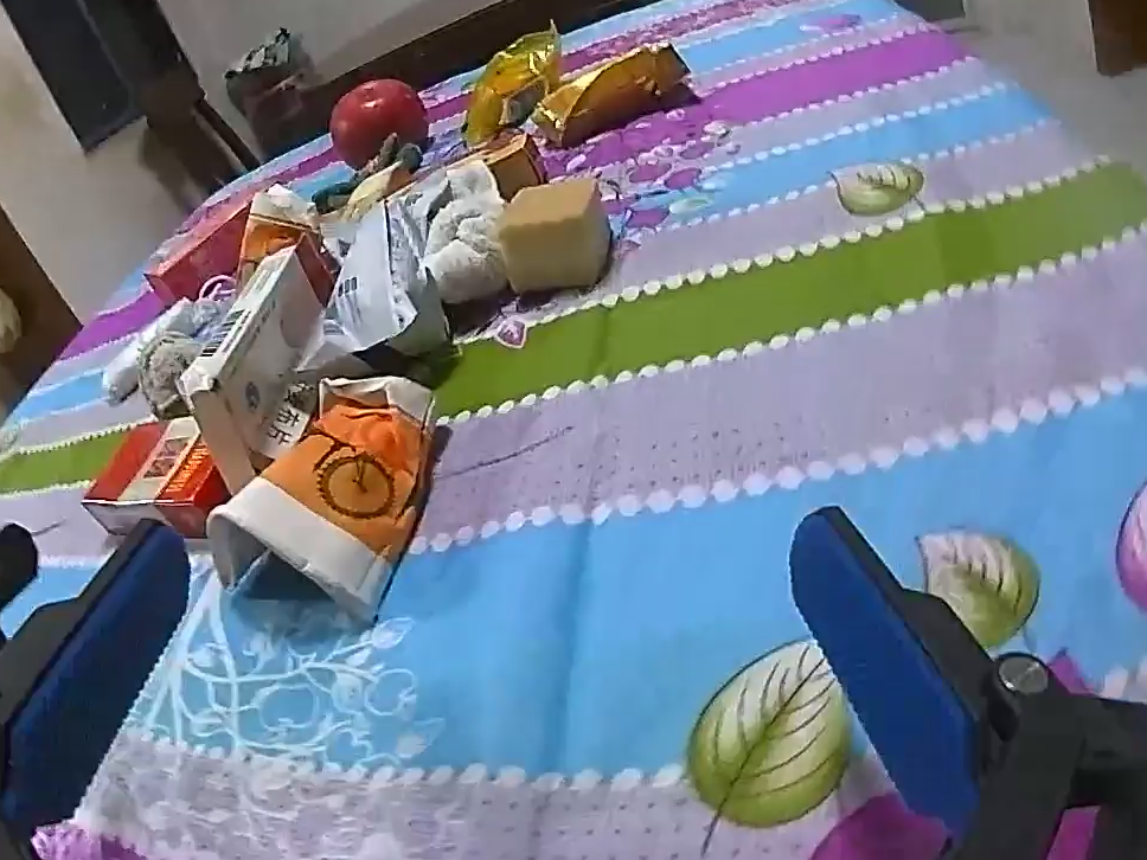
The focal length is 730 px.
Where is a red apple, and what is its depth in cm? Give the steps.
Location: (378, 109)
Endpoints: (331, 136), (422, 103)
Apparent size = √((422 - 331)² + (136 - 103)²) = 97 px
Physical size ≈ 7.6 cm
Depth = focal length × physical size / apparent size = 730 × 7.6 / 97 = 57.2 cm
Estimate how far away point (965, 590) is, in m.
0.12
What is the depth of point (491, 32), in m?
1.16
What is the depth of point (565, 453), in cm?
20.8
